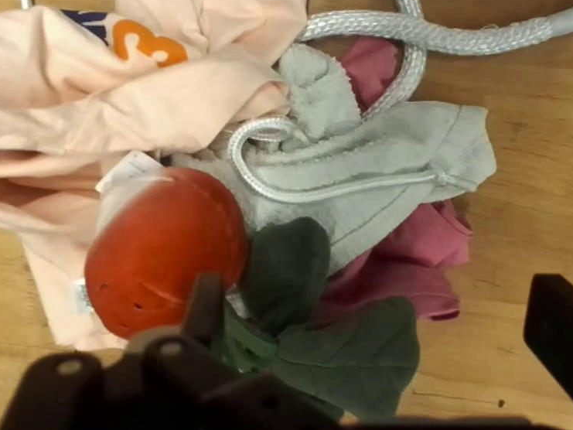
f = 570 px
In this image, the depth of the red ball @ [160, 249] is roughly 9.1 in.
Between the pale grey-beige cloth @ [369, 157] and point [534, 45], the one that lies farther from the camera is point [534, 45].
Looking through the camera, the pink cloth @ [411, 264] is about 13.5 in away.
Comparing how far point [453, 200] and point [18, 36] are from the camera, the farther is point [453, 200].
